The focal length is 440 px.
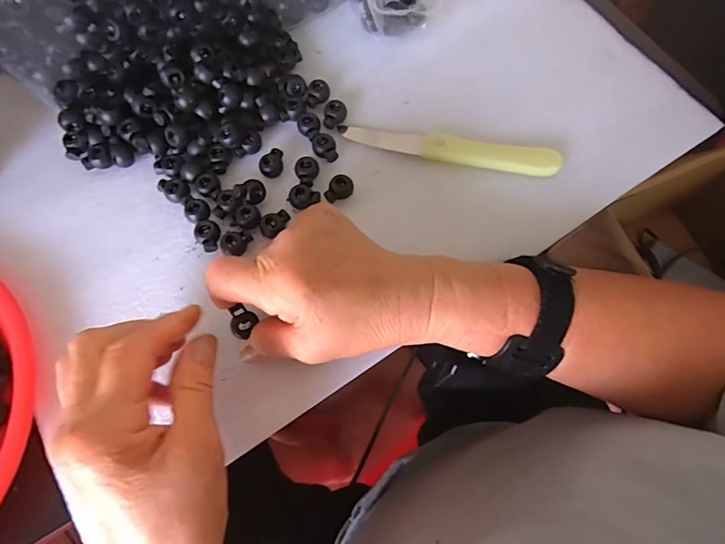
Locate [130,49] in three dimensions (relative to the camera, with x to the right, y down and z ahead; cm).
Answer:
(-16.6, -15.9, 31.6)

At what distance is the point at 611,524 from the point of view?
20.1 centimetres

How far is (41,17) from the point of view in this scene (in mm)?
268

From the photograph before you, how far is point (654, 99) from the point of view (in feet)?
1.142

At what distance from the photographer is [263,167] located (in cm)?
32.6

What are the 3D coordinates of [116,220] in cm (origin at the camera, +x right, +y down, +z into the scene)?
(-18.2, -3.8, 32.6)

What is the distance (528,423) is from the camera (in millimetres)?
339

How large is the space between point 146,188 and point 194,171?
0.043 metres

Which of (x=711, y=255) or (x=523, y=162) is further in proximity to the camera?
(x=711, y=255)

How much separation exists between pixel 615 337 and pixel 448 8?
0.974 feet

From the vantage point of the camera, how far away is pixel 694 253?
25.43 inches

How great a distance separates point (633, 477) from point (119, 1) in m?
0.404

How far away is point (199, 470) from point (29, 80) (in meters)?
0.285

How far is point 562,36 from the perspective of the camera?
372mm

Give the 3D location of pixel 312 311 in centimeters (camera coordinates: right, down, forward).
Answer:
(-2.5, 2.0, 22.2)

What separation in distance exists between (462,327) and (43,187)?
12.79 inches

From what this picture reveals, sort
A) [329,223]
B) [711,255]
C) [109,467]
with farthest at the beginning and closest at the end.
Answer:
[711,255] → [329,223] → [109,467]

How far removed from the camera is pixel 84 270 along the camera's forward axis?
1.020 ft

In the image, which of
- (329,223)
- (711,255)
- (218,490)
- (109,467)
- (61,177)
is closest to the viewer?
(109,467)

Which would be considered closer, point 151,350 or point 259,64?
point 151,350

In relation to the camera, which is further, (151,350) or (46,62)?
(46,62)

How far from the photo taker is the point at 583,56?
363mm

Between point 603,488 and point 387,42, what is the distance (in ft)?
1.145
